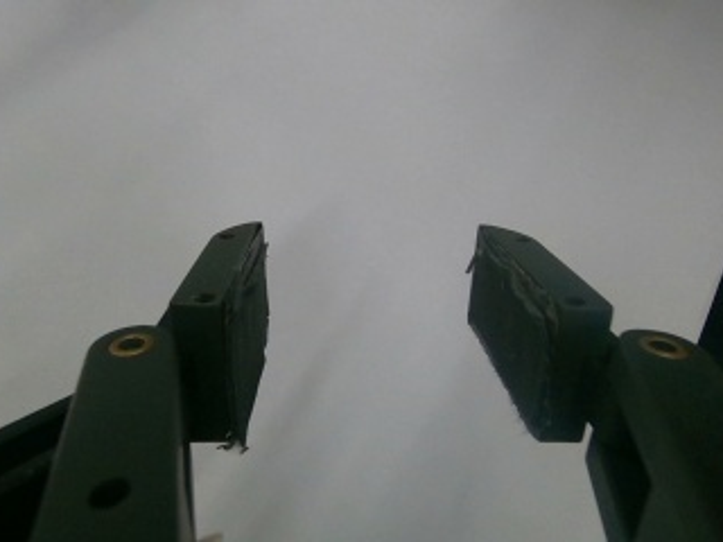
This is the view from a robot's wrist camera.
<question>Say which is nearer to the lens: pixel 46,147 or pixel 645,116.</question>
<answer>pixel 46,147</answer>
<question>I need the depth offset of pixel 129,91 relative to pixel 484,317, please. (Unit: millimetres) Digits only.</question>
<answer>84</answer>
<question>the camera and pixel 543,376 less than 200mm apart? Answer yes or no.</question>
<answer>yes</answer>
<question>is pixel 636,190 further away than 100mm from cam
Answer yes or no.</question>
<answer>yes</answer>
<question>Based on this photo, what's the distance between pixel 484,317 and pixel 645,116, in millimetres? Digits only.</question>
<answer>195</answer>
